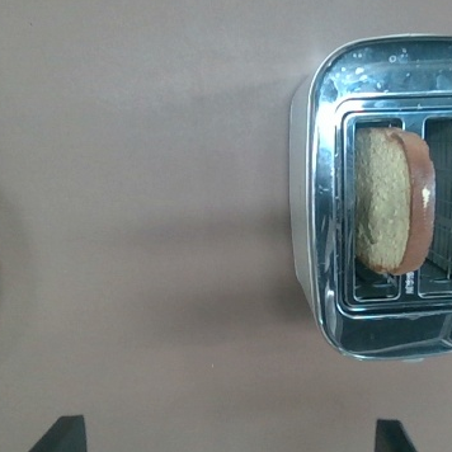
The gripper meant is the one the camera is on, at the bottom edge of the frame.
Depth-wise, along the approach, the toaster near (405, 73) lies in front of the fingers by 8.2 in.
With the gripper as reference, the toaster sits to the right.
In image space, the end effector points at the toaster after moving up.
